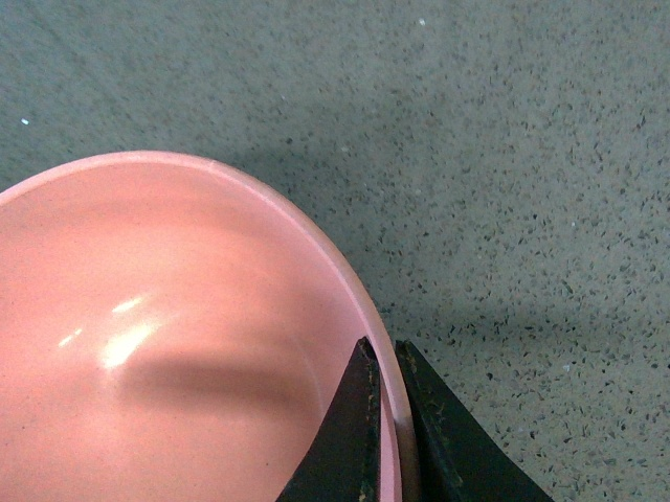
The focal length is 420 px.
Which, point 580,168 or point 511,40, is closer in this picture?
point 580,168

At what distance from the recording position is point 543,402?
6.51 inches

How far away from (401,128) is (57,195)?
0.160 metres

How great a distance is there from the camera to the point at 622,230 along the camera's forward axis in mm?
182

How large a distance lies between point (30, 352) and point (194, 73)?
7.12 inches

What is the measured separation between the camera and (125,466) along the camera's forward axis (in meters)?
0.131

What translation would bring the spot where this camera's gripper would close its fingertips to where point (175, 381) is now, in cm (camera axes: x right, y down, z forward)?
(-6.0, 1.8, 3.5)

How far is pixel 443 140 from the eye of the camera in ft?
0.684

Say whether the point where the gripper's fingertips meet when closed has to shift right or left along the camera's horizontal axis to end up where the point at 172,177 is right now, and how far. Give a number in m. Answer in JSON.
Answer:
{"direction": "left", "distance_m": 0.045}

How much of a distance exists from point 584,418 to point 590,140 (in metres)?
0.127

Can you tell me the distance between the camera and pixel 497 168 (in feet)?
0.654

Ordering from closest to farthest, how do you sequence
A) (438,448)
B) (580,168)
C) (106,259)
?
(438,448) → (106,259) → (580,168)

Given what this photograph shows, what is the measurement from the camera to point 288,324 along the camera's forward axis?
0.129m

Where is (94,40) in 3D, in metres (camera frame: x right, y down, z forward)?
(-0.155, -0.139, 0.265)

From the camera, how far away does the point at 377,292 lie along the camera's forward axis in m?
0.189

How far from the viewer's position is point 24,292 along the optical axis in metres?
0.124

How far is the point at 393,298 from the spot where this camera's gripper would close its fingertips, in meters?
0.089

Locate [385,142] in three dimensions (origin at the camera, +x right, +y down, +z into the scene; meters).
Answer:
(0.026, -0.058, 0.213)

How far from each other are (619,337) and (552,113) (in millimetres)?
110

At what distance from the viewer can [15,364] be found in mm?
128

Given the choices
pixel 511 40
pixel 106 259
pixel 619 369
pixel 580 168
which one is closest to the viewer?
pixel 106 259

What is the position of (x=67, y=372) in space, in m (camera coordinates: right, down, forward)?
(-0.087, 0.038, 0.134)

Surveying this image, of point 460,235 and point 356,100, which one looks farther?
point 356,100

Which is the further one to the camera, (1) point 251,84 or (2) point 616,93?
(1) point 251,84

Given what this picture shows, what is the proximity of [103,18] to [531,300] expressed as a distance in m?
0.309

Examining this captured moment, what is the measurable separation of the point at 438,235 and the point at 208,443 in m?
0.128

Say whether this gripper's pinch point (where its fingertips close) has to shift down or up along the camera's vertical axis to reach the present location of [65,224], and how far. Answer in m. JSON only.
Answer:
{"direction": "up", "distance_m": 0.031}
